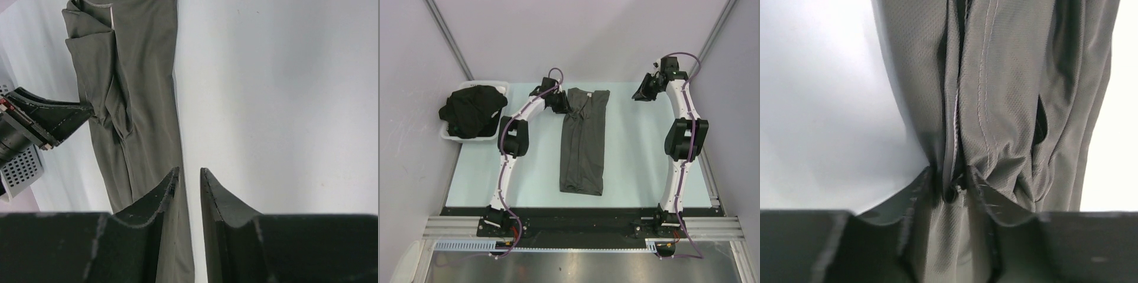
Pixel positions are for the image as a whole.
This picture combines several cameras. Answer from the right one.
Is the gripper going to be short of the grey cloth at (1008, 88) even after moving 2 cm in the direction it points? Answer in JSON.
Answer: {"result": true}
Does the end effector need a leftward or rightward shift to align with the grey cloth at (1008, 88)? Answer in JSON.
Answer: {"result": "right"}
